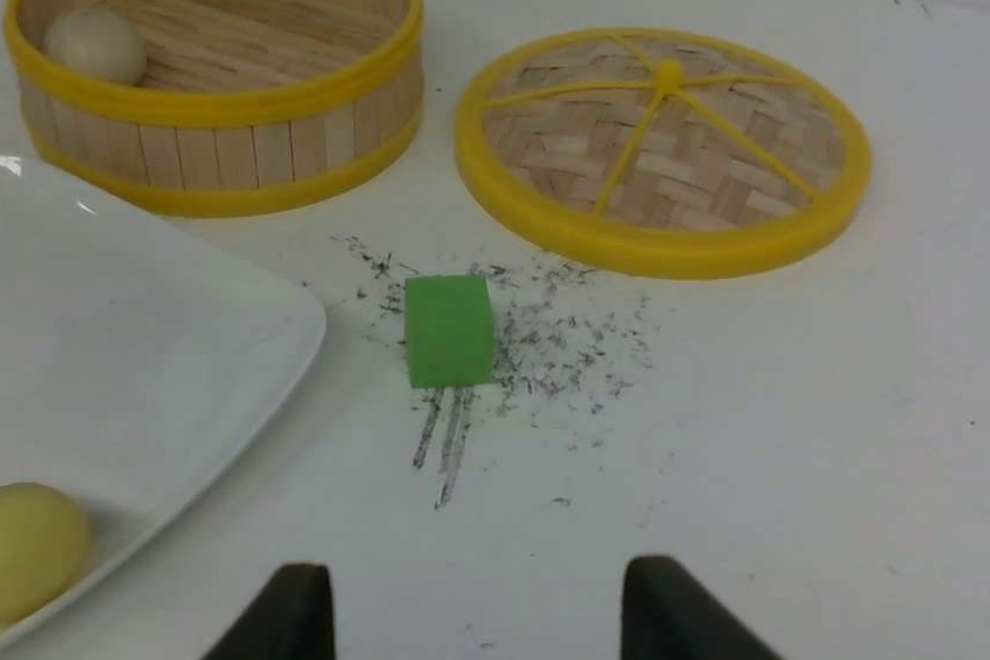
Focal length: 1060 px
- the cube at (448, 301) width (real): 3.6 cm.
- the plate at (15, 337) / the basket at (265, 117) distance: 15.2 cm.
